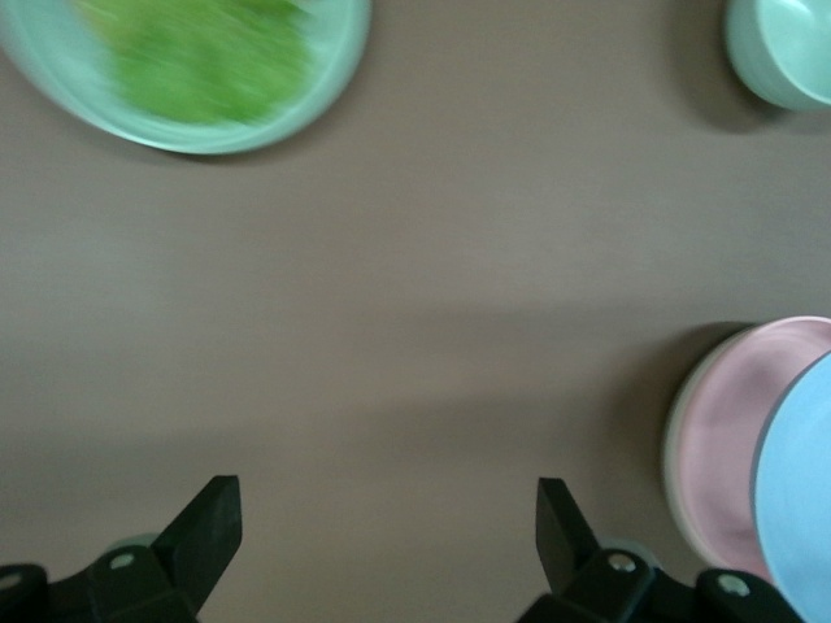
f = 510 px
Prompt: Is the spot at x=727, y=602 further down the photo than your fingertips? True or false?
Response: true

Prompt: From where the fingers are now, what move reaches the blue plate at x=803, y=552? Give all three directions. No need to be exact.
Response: right by 19 centimeters / down by 5 centimeters / forward by 6 centimeters

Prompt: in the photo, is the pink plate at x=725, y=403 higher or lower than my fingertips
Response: higher

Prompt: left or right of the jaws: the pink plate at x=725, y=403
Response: right

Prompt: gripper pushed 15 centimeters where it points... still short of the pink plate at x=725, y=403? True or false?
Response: true

